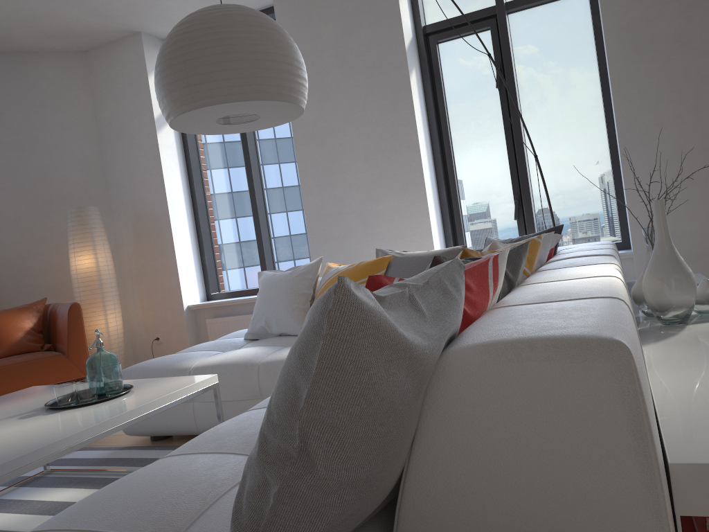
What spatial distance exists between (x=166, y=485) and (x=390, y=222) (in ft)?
11.2

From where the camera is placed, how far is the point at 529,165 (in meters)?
4.60

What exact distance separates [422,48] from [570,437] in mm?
4333

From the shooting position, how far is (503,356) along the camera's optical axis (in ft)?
2.81

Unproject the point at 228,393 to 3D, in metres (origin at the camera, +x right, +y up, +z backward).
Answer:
(-0.62, -0.63, -3.02)

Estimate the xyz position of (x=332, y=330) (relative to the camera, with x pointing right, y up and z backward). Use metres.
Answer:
(-0.03, -0.08, -0.72)

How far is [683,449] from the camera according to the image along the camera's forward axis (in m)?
0.96

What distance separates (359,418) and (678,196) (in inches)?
146

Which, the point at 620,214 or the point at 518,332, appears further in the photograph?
the point at 620,214

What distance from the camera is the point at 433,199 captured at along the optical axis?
4.61 m

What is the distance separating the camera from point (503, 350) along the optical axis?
0.86 metres

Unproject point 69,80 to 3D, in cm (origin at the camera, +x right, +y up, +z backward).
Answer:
(-255, 166, -549)

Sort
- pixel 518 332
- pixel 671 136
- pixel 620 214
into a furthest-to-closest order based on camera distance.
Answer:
pixel 620 214
pixel 671 136
pixel 518 332

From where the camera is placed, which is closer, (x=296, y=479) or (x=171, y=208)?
(x=296, y=479)

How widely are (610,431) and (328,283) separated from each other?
2.76 metres

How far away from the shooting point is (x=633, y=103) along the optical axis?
388cm

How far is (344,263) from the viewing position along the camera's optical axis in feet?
15.5

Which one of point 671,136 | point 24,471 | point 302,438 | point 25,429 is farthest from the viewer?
point 671,136

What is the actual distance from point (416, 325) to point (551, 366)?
0.19 m

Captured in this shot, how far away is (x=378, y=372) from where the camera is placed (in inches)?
30.0

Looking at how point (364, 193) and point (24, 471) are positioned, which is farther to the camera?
point (364, 193)

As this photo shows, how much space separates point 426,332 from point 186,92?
1.66m

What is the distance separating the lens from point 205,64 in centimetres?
216
